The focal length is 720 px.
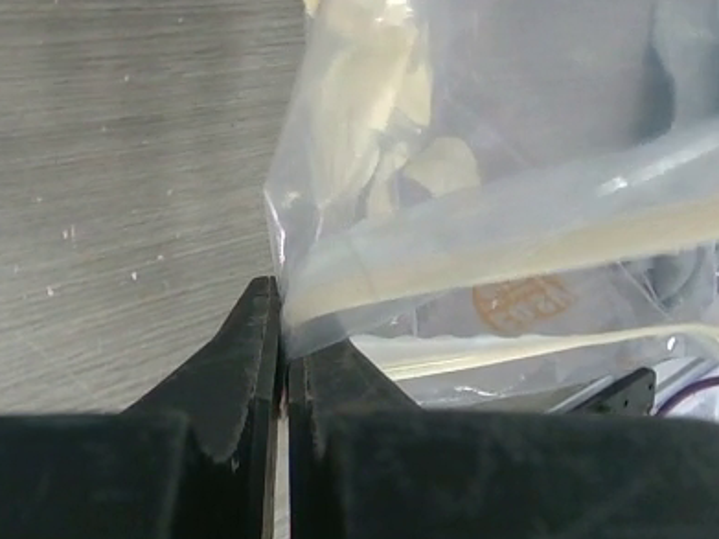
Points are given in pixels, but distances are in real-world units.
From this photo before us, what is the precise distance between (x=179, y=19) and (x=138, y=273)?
103mm

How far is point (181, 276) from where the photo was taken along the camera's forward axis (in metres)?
0.301

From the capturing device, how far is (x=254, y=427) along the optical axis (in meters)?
0.077

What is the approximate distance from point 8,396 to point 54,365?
2.0 cm

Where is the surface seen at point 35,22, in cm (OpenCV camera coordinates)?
(-11.2, -8.5, 23.5)

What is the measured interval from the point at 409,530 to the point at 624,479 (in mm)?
10

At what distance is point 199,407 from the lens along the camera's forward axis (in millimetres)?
83

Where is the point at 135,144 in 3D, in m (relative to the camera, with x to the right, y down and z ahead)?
(-0.087, -0.049, 0.272)

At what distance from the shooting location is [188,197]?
294mm

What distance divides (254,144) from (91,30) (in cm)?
8.7

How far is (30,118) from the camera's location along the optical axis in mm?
242

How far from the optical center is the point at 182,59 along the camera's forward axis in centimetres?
27.8

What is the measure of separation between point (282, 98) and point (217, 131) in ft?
0.121

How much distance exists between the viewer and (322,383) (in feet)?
0.301

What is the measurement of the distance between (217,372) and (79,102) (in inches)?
7.65

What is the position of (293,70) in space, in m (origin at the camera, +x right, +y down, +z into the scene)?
(-0.030, -0.089, 0.317)

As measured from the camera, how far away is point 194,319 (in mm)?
310

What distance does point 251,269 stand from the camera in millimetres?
326
